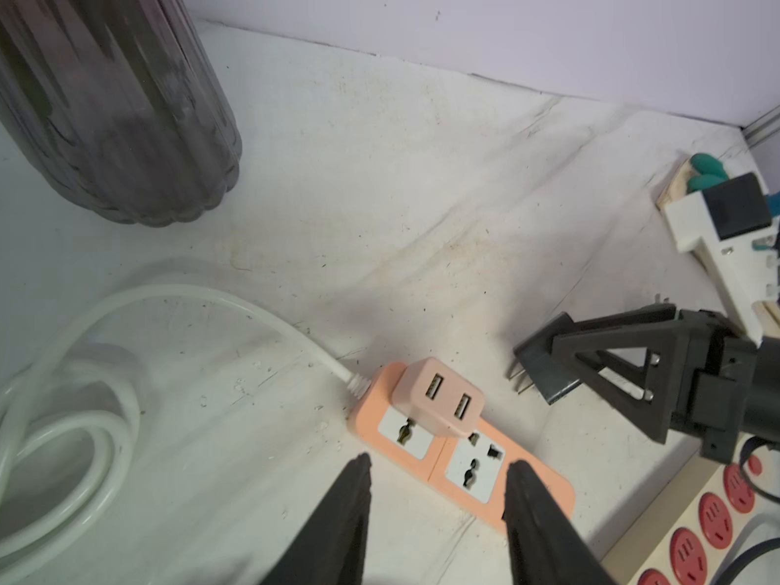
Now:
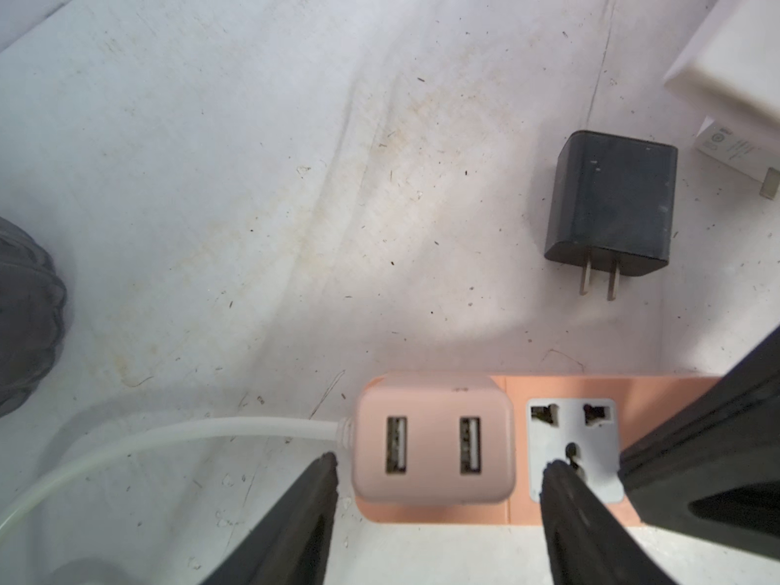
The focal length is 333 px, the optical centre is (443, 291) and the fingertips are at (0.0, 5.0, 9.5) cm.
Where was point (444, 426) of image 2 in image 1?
[456, 393]
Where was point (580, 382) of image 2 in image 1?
[495, 432]
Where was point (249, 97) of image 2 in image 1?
[398, 170]
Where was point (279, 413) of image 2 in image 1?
[319, 345]
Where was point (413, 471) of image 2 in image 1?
[435, 401]
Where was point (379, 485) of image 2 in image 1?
[421, 397]
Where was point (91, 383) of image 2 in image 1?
[208, 246]
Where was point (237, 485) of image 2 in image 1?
[262, 371]
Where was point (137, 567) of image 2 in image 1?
[161, 379]
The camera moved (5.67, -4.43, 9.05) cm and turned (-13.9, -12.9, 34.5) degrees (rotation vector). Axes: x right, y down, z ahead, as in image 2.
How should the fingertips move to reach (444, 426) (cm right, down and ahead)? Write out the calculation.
Match in image 1: (456, 393)
Lens distortion: small
Without the rotation = (456, 393) rotated by (13.9, 12.9, -34.5) degrees = (560, 269)
Shift in y = 269 − 426 = -157 px
Pixels from centre = 269 − 291 = -22 px
Depth = (focal length × move down − pixels from centre × move ahead) / shift = (333 × (-4.43) − (-22) × 9.05) / (-157) = (-1475.19 − (-199.1)) / (-157) = -1276.09 / (-157) = 8.1 cm
Right of the camera ≈ 0.0 cm
Down from the camera ≈ 3.1 cm
From the fingertips = (right, down, depth) − fingertips = (0.0, 3.1, 8.1) − (0.0, 5.0, 9.5) = (0.0, -1.9, -1.4) cm
Between the fingers? no
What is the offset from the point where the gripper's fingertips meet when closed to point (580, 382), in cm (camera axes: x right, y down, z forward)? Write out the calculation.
Match in image 1: (495, 432)
Lens distortion: small
Without the rotation = (495, 432) rotated by (13.9, 12.9, -34.5) degrees = (618, 279)
Shift in y = 279 − 382 = -103 px
Pixels from centre = 279 − 291 = -12 px
Depth = (focal length × move down − pixels from centre × move ahead) / shift = (333 × (-4.43) − (-12) × 9.05) / (-103) = (-1475.19 − (-108.6)) / (-103) = -1366.59 / (-103) = 13.3 cm
Right of the camera ≈ 5.5 cm
Down from the camera ≈ 3.4 cm
From the fingertips = (right, down, depth) − fingertips = (5.5, 3.4, 13.3) − (0.0, 5.0, 9.5) = (5.5, -1.6, 3.8) cm
Between the fingers? no
